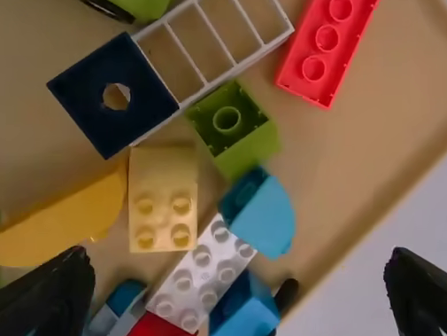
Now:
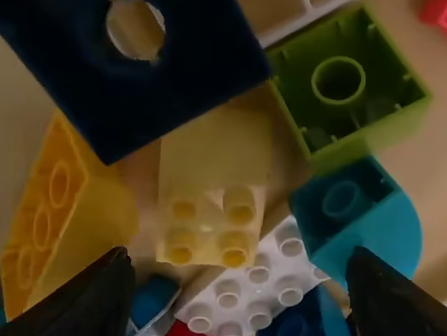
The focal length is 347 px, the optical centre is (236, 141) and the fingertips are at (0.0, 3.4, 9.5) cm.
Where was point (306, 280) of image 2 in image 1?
[237, 262]
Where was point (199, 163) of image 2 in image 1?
[155, 179]
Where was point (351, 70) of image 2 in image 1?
[233, 113]
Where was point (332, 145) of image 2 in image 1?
[225, 151]
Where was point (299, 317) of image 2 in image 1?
[237, 294]
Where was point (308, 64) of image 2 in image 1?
[211, 113]
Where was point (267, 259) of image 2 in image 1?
[208, 247]
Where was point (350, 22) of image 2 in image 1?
[230, 89]
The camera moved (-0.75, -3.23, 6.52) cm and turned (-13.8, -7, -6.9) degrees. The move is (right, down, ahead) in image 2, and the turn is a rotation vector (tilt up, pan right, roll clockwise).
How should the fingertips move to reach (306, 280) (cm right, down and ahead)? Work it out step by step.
Same point in image 1: (237, 262)
Lens distortion: small
Corrected for the turn = (237, 262) rotated by (13.8, 7, 6.9) degrees = (270, 176)
Shift in y = 176 - 280 = -104 px
Pixels from centre = 176 - 141 = 35 px
Depth = (focal length · move down - pixels from centre · move ahead) / shift = (347 · (-3.23) - 35 · 6.52) / (-104) = (-1120.81 - 228.2) / (-104) = -1349.01 / (-104) = 13.0 cm
Right of the camera = (x - centre x) · depth / focal length = (306 - 236) · 13.0 / 347 = 2.6 cm
Down from the camera = (y - centre y) · depth / focal length = (280 - 141) · 13.0 / 347 = 5.2 cm
From the fingertips = (right, down, depth) - fingertips = (2.6, 5.2, 13.0) - (0.0, 3.4, 9.5) = (2.6, 1.8, 3.5) cm
If I closed now, would that point be between the fingertips? no
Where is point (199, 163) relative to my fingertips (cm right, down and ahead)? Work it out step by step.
Same point in image 1: (155, 179)
Lens distortion: small
Corrected for the turn = (155, 179) rotated by (13.8, 7, 6.9) degrees = (200, 88)
Shift in y = 88 - 163 = -75 px
Pixels from centre = 88 - 141 = -53 px
Depth = (focal length · move down - pixels from centre · move ahead) / shift = (347 · (-3.23) - (-53) · 6.52) / (-75) = (-1120.81 - (-345.56)) / (-75) = -775.25 / (-75) = 10.3 cm
Right of the camera = (x - centre x) · depth / focal length = (199 - 236) · 10.3 / 347 = -1.1 cm
Down from the camera = (y - centre y) · depth / focal length = (163 - 141) · 10.3 / 347 = 0.7 cm
From the fingertips = (right, down, depth) - fingertips = (-1.1, 0.7, 10.3) - (0.0, 3.4, 9.5) = (-1.1, -2.7, 0.8) cm
If I closed now, would that point be between the fingertips? no
